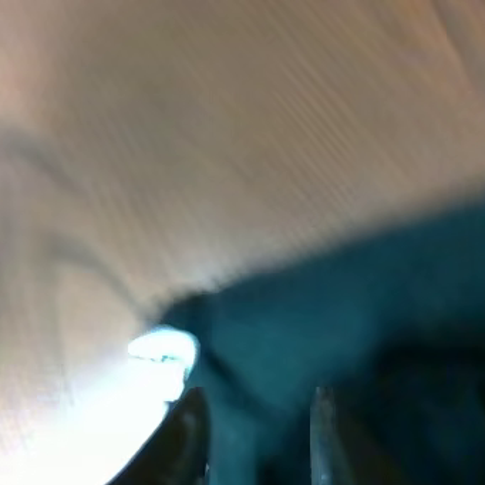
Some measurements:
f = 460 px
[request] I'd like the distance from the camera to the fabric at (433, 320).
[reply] 17.2 centimetres
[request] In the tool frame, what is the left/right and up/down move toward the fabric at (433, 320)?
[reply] 6.4 centimetres to the right and 2.3 centimetres down
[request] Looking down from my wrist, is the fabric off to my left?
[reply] no
